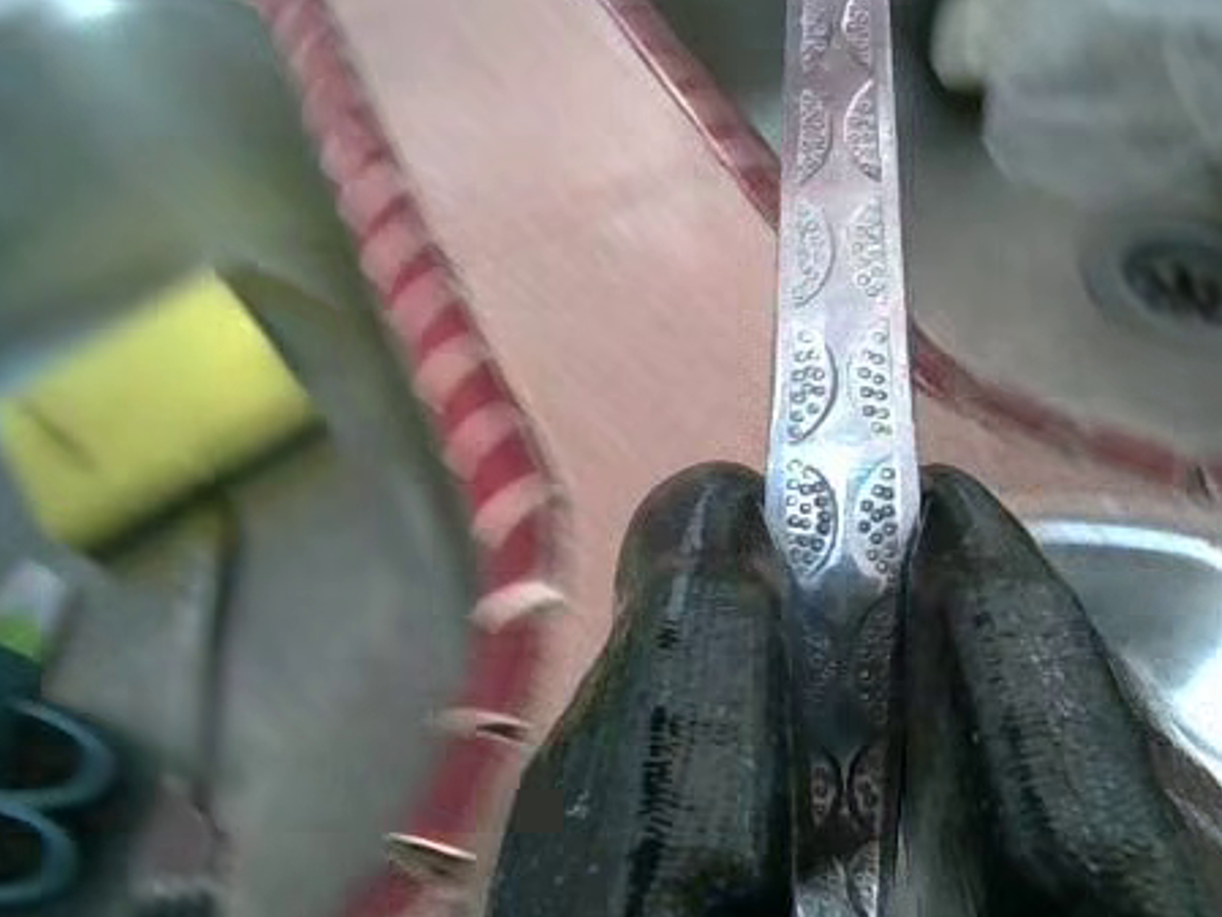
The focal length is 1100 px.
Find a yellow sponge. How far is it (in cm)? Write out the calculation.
Location: (183, 393)
Endpoints: (23, 493), (267, 340)
Size in the image = sqrt((267 - 23)^2 + (493 - 340)^2) = 288 px
Actual size ≈ 9.2 cm
Distance = focal length * actual size / size in the image = 1100 * 9.2 / 288 = 35.1 cm
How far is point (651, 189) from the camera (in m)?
0.23
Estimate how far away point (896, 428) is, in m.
0.09
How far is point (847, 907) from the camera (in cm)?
8.2
